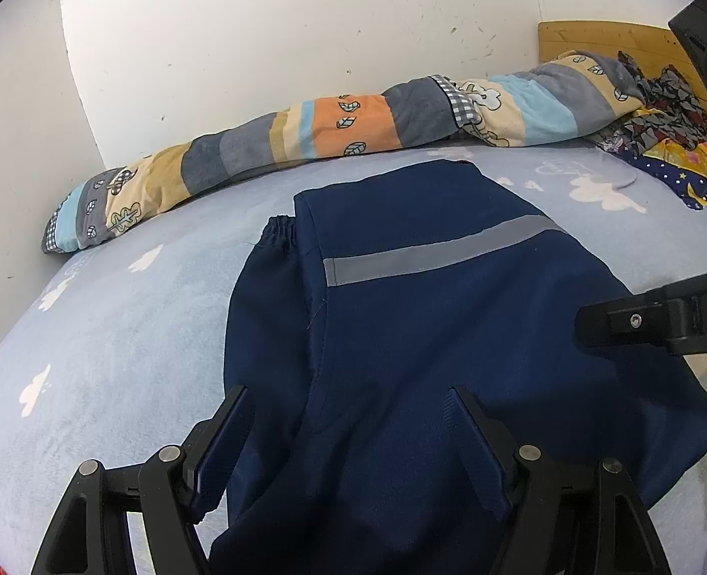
Estimate the camera's range to the bed at <116, 333>. ~11.3 inches.
The elastic cuff at <280, 227> — depth? ~9.6 inches.
How far does the camera sit from the spot at pixel <585, 247>? ~9.5 inches.
depth from camera for the spot at pixel <478, 180> ~10.4 inches.
Distance of the navy garment at <444, 373> from the lens? ~5.2 inches.
What's the distance from my viewpoint to the spot at pixel <492, 137>? ~21.1 inches.
Tell me the distance from the camera to the spot at pixel <187, 401>. ~7.7 inches.
Depth estimate for the spot at pixel <211, 145>, please. ~22.9 inches.
